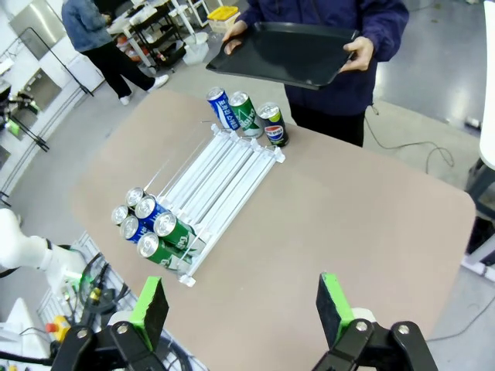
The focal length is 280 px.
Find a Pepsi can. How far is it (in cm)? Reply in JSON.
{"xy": [268, 112], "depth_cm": 61.4}
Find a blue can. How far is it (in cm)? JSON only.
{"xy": [217, 97], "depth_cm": 68.2}
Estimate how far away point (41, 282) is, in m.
2.053
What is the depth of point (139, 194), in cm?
61.2
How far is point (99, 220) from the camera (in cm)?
80.5
